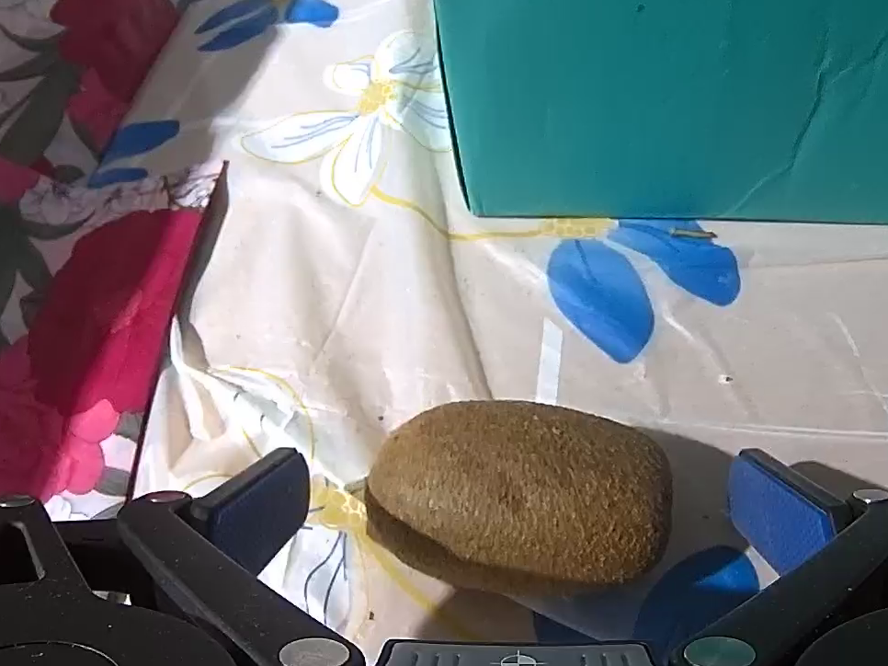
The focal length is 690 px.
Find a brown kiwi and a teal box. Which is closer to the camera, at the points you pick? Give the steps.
Brown kiwi: pixel (524, 506), depth ≈ 12.7 cm
Teal box: pixel (791, 60), depth ≈ 17.0 cm
Compare the depths: 12.7 < 17.0
Closer: brown kiwi
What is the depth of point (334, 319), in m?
0.206
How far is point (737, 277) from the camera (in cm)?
20.6
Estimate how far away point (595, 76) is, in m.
0.182
